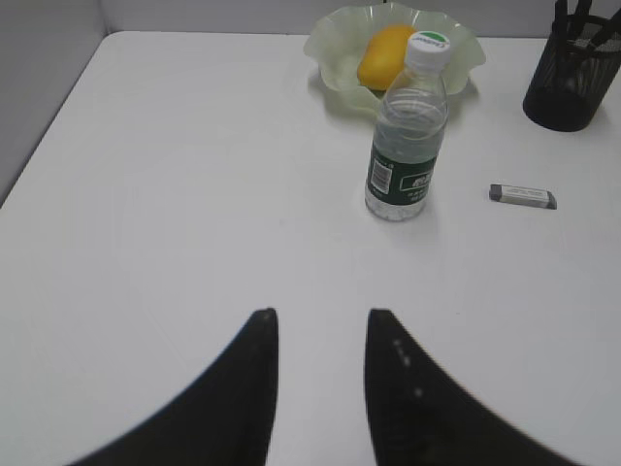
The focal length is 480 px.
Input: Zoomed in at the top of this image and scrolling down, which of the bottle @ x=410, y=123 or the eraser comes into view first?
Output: the bottle
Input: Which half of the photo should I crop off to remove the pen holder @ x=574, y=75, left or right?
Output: right
